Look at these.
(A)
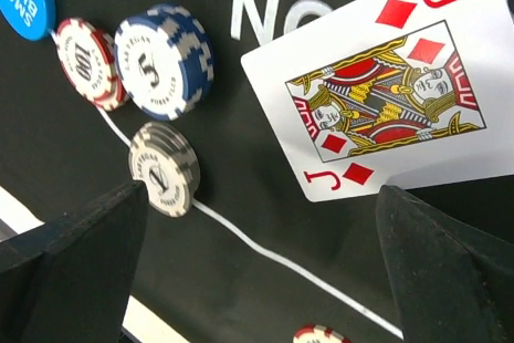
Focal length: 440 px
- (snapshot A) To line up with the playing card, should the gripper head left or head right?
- Right.
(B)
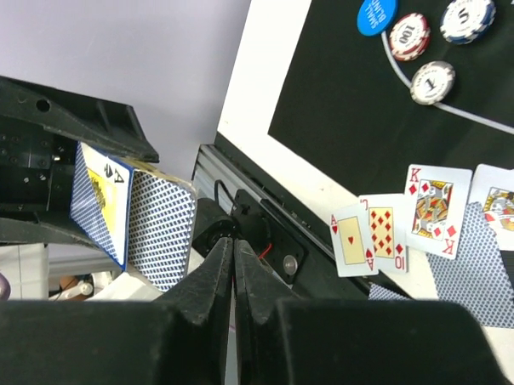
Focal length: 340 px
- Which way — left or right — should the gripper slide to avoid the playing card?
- Left.
